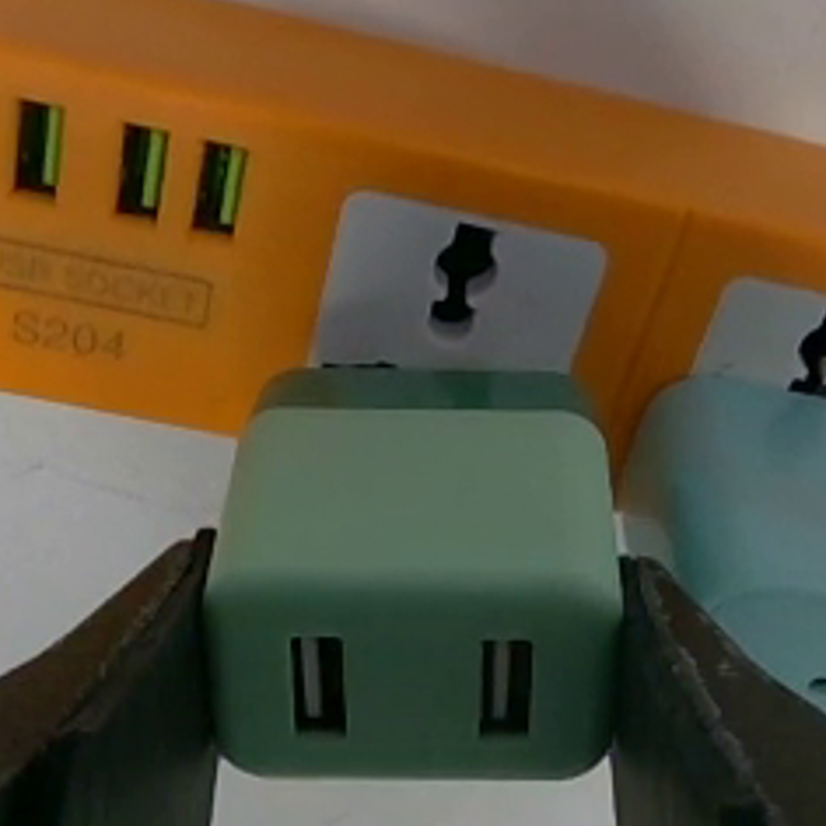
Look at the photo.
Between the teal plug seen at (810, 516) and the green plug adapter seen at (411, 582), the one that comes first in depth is the green plug adapter.
